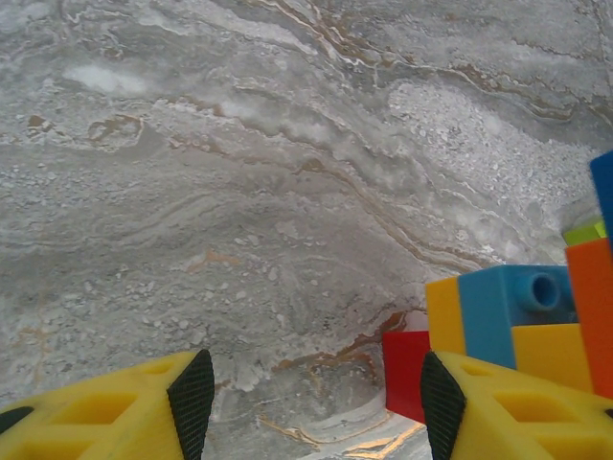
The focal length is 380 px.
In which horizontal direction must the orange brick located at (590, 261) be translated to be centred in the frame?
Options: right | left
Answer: left
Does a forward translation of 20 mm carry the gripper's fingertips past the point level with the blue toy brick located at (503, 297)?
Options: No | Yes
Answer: Yes
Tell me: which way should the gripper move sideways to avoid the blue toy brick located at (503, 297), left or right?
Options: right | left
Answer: left
